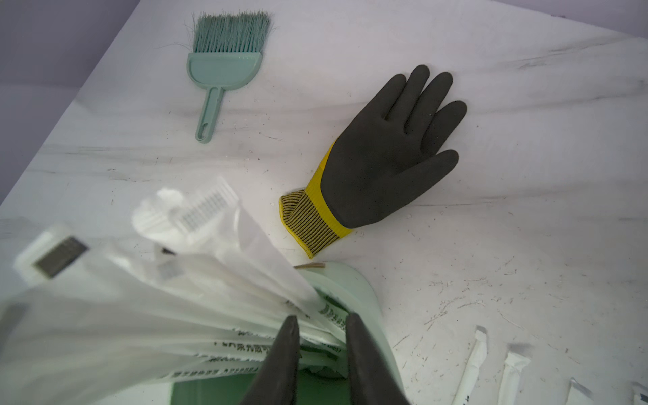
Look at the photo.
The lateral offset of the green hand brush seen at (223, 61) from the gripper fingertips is 14.4 cm left.
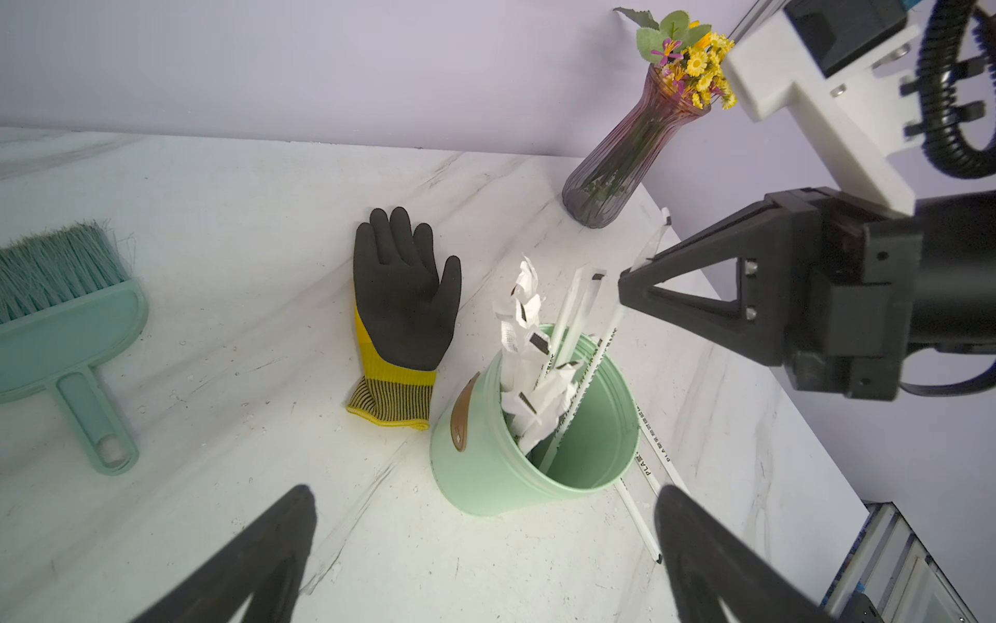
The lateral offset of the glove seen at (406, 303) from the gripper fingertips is 8.8 cm left.
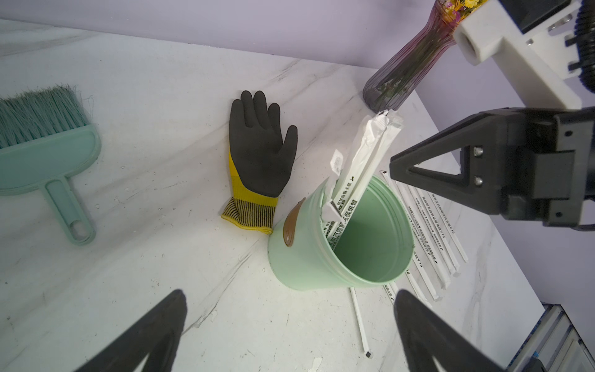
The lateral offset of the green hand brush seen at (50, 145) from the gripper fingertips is 28.6 cm left.
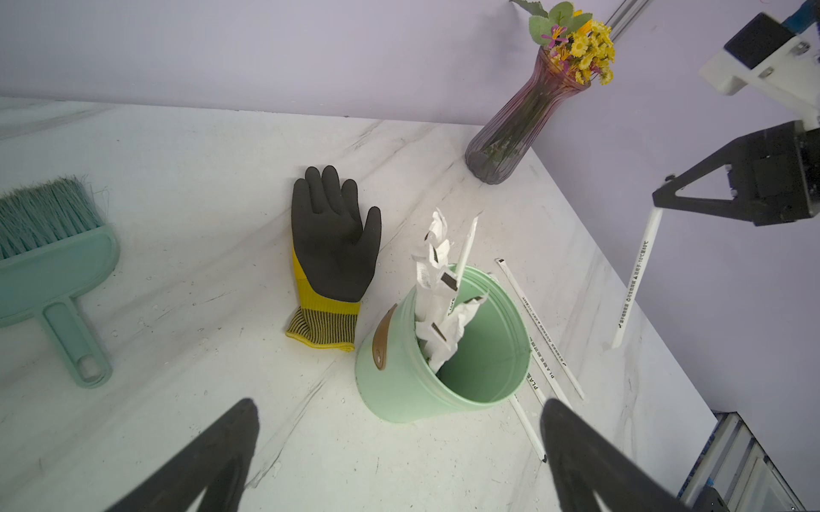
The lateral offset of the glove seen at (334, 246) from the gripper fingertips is 8.7 cm left.
